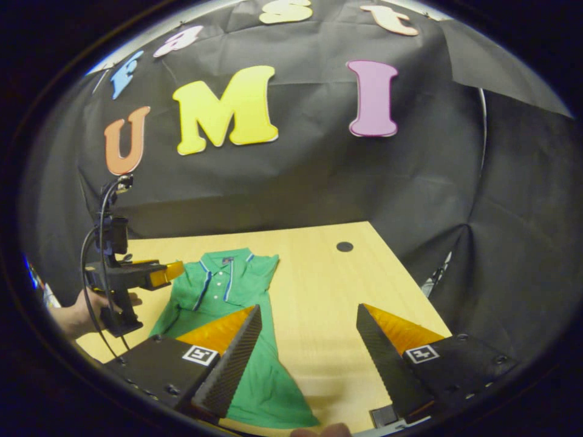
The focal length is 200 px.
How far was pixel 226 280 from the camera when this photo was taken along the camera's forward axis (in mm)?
485

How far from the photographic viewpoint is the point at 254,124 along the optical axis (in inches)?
20.27

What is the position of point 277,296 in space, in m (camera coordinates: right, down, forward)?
(-0.036, 0.212, 0.434)

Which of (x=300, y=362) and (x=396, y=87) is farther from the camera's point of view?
(x=396, y=87)

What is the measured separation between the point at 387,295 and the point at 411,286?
7.6cm

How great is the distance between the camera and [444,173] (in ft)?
1.743

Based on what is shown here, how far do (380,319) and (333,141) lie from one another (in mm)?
559

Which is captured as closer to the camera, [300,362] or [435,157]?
[300,362]

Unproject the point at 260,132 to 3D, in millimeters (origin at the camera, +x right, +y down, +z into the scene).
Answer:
(-98, -293, 528)

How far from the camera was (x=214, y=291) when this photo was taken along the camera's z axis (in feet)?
1.468

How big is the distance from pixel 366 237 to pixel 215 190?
548mm

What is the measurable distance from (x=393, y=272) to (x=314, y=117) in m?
0.550

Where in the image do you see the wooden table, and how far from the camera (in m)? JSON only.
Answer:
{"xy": [320, 291], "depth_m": 0.439}

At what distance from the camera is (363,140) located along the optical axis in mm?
534

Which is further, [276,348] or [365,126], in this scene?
[365,126]

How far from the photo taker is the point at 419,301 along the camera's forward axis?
0.351 metres

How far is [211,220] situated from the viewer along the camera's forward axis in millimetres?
687

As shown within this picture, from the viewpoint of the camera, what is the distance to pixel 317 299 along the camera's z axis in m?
0.416
